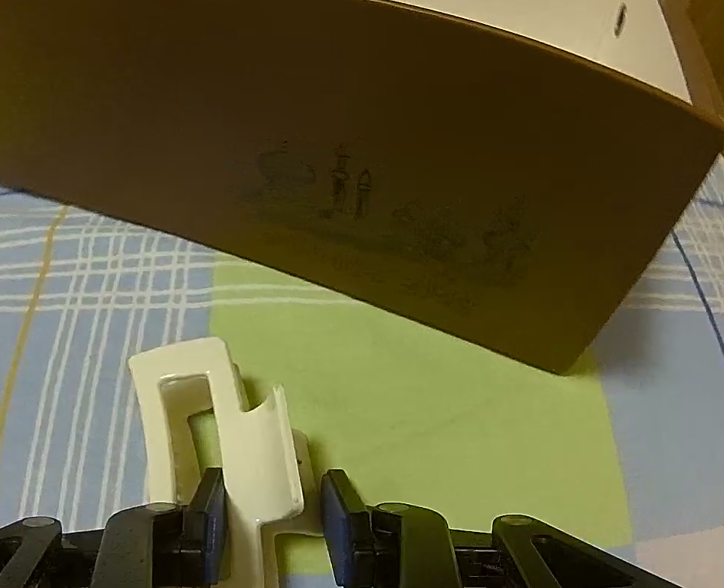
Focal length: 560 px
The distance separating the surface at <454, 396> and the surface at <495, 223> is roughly 6.6 centimeters.
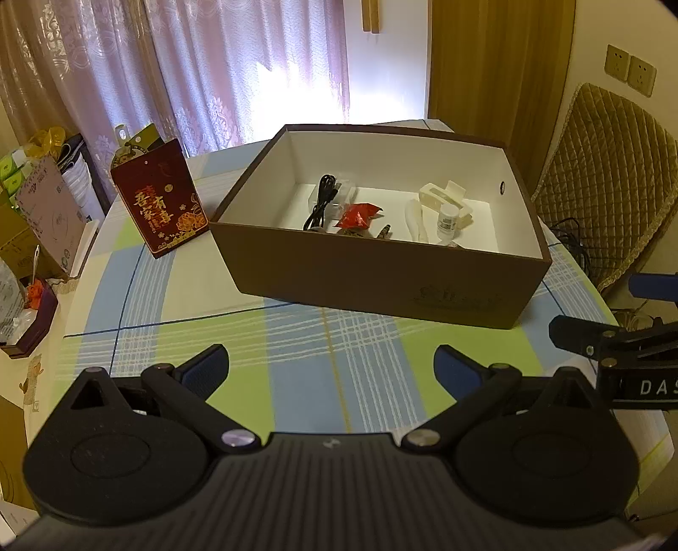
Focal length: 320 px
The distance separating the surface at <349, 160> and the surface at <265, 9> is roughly 113.2 centimeters.
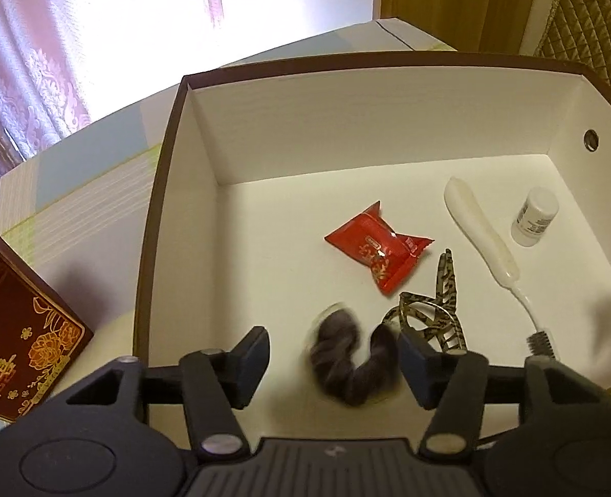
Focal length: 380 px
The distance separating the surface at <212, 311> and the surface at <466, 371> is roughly 19.6 centimeters.
